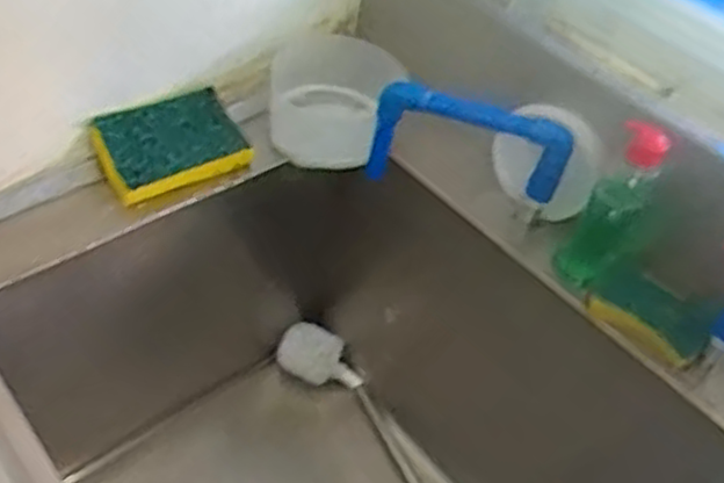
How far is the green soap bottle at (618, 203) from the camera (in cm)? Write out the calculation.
Edges: (660, 127), (574, 287)
True size: about 16.1 cm
Apparent size = sqrt((660 - 574)^2 + (287 - 127)^2) = 182 px
Focal length: about 820 px
Depth = focal length * true size / apparent size = 820 * 16.1 / 182 = 72.5 cm
